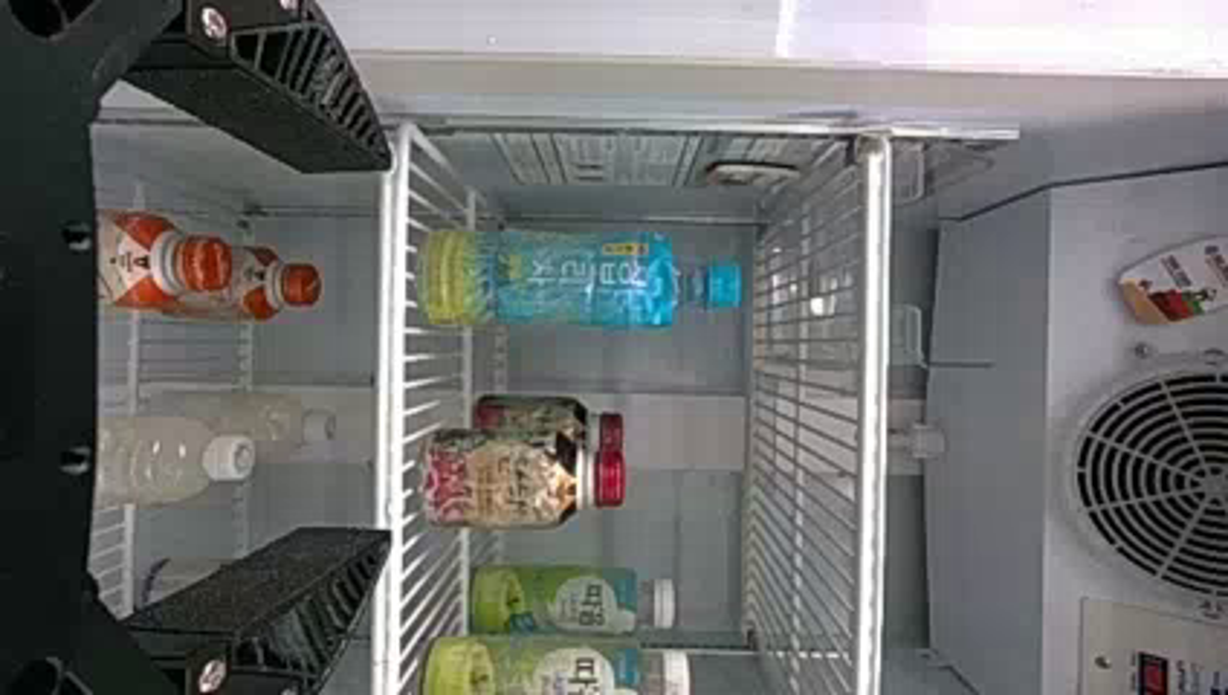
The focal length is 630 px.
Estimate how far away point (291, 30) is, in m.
0.133
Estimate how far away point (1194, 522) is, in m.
0.440
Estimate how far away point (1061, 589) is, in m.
0.499
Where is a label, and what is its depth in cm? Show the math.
Location: (531, 600)
Edge pixels: (473, 600), (638, 600)
Apparent size = 638 - 473 = 165 px
Actual size ≈ 13.9 cm
Depth = focal length × actual size / apparent size = 630 × 13.9 / 165 = 53.1 cm
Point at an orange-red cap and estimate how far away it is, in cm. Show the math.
Location: (207, 264)
Edge pixels: (204, 238), (204, 291)
Apparent size = 291 - 238 = 53 px
Actual size ≈ 3.5 cm
Depth = focal length × actual size / apparent size = 630 × 3.5 / 53 = 41.6 cm
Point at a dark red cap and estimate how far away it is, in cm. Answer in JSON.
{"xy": [612, 464], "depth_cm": 41.2}
